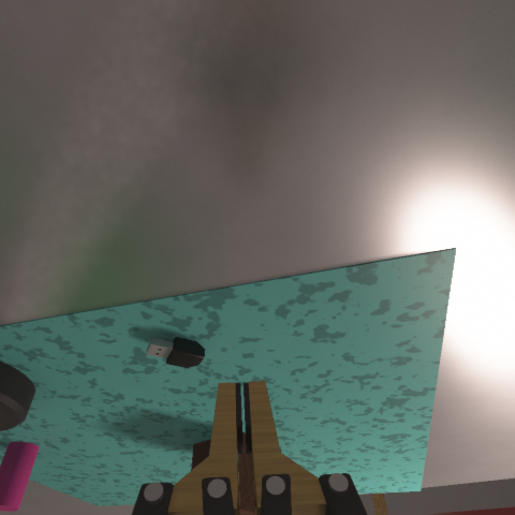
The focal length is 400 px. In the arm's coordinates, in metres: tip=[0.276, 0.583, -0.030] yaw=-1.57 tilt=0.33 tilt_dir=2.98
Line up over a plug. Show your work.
Plug: at (177, 351)
Spot straight below the gripper: (244, 258)
Offset right in the picture ≈ -0.036 m
Offset up in the picture ≈ -0.063 m
Picture right, in the arm's axes = (cos(yaw), sin(yaw)) = (cos(-1.57), sin(-1.57)) = (0.001, -1.000)
Picture up, in the arm's axes = (-sin(yaw), cos(yaw)) = (1.000, 0.001)
Move = offset right · picture right + offset up · picture up = -0.036 · (0.001, -1.000) + (-0.063) · (1.000, 0.001) = (-0.063, 0.036) m
New position = tip + move = (0.276, 0.583) + (-0.063, 0.036) = (0.213, 0.619) m
Distance to move = √((-0.063)² + 0.036²) = 0.073 m
Lined up to begin with (within 0.02 m)? 0.073 ≥ 0.02, so no
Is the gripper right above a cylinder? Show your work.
Cylinder: at (12, 476)
Spot straight below the gripper: (244, 258)
Offset right in the picture ≈ -0.198 m
Offset up in the picture ≈ -0.243 m
Picture right, in the arm's axes = (cos(yaw), sin(yaw)) = (cos(-1.57), sin(-1.57)) = (0.001, -1.000)
Picture up, in the arm's axes = (-sin(yaw), cos(yaw)) = (1.000, 0.001)
Move = offset right · picture right + offset up · picture up = -0.198 · (0.001, -1.000) + (-0.243) · (1.000, 0.001) = (-0.243, 0.198) m
New position = tip + move = (0.276, 0.583) + (-0.243, 0.198) = (0.033, 0.781) m
Distance to move = √((-0.243)² + 0.198²) = 0.313 m
Lined up (within 0.02 m)? 0.313 ≥ 0.02, so no
